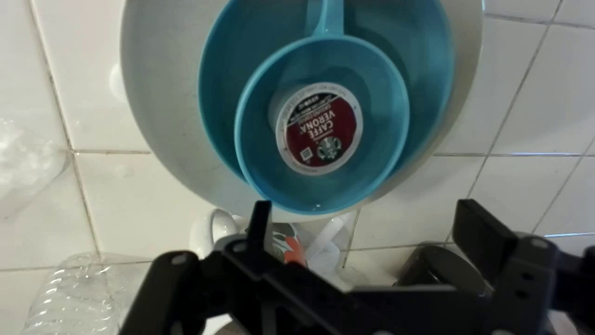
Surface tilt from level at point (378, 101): 36°
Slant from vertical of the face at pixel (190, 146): 62°
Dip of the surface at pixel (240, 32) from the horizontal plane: 28°
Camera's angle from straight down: 36°
